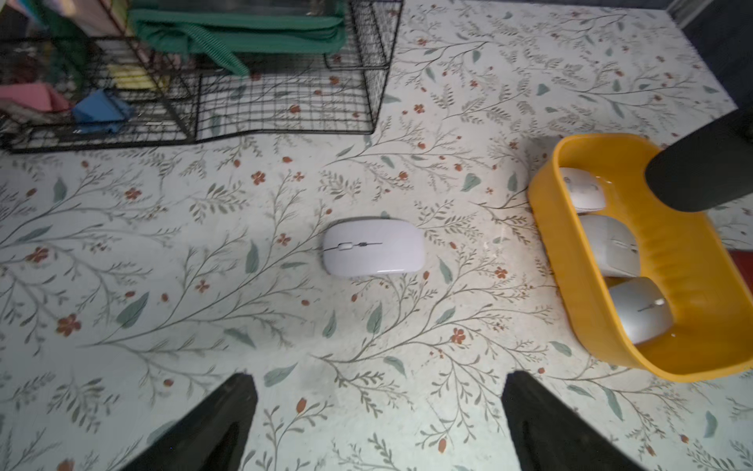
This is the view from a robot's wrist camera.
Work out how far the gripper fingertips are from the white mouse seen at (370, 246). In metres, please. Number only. 0.179
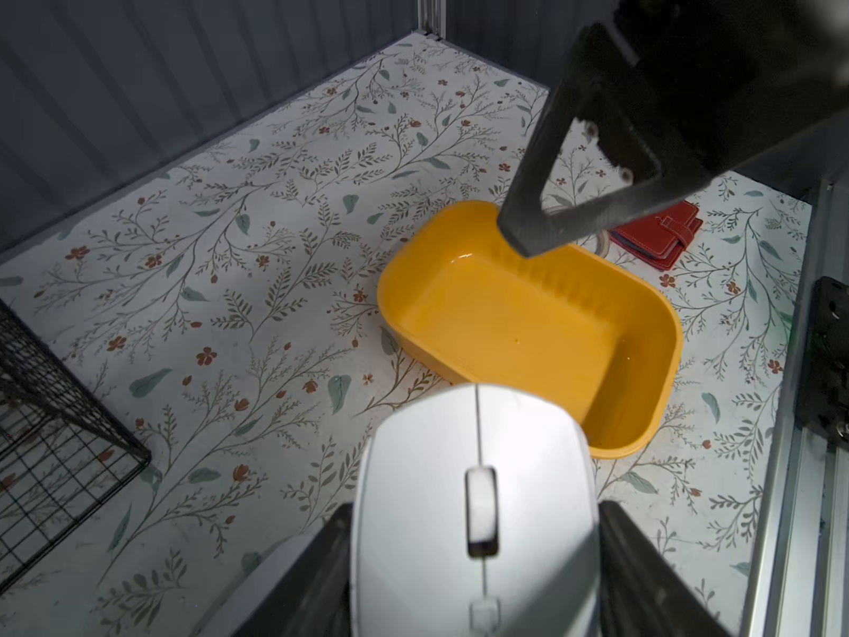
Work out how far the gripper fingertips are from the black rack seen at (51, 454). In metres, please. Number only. 0.373
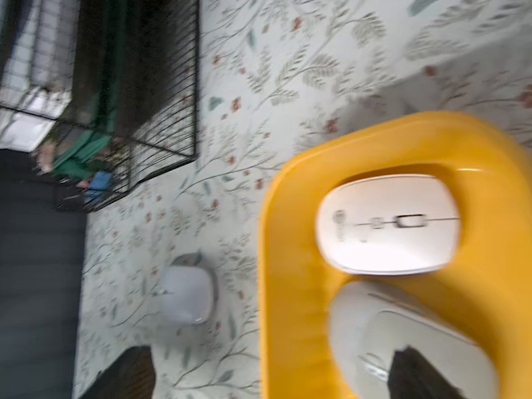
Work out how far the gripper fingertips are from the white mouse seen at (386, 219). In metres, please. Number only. 0.136
